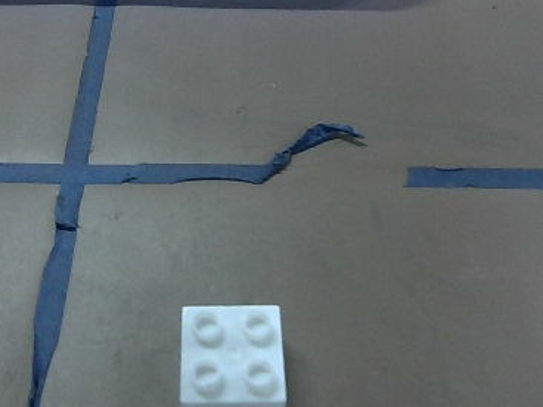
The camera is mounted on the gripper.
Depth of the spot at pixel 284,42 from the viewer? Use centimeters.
Its depth is about 32.4 centimeters.
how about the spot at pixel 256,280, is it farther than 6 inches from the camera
Yes.
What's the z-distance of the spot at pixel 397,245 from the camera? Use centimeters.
Around 26.3 centimeters.
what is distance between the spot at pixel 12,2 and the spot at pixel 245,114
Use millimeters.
137 millimeters or so.
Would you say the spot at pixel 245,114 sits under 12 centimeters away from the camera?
No.
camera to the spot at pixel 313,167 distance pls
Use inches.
Estimated at 11.1 inches.
